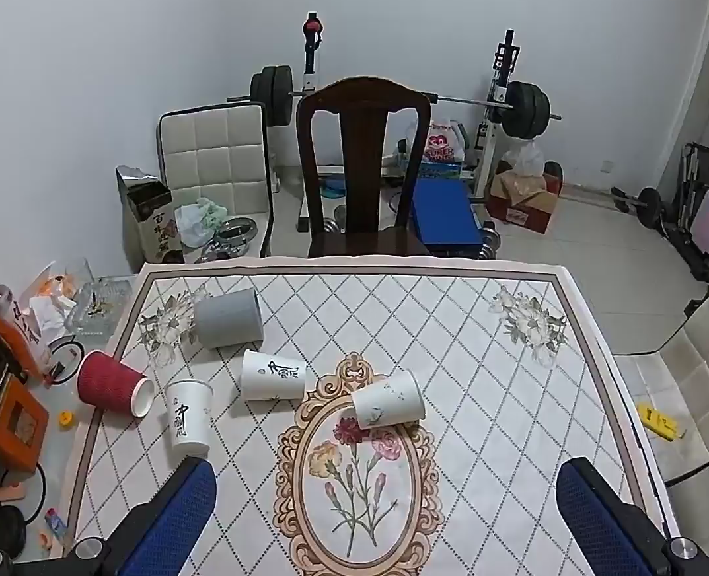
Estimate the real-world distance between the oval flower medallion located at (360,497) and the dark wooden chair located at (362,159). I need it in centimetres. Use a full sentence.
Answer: The distance from the oval flower medallion located at (360,497) to the dark wooden chair located at (362,159) is 109 centimetres.
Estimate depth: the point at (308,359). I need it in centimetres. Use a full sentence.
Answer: The z-distance from the camera to the point at (308,359) is 64 centimetres.
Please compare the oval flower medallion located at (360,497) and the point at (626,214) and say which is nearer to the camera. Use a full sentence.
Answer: Of the oval flower medallion located at (360,497) and the point at (626,214), the one in front from the camera's view is the oval flower medallion located at (360,497).
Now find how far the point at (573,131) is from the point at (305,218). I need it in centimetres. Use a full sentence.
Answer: The actual distance between the point at (305,218) and the point at (573,131) is close to 184 centimetres.
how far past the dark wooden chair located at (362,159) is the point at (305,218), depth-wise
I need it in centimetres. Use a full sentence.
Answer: Along the optical axis, the point at (305,218) lies beyond the dark wooden chair located at (362,159) by 90 centimetres.
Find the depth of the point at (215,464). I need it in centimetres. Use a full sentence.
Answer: The distance from the camera to the point at (215,464) is 50 centimetres.
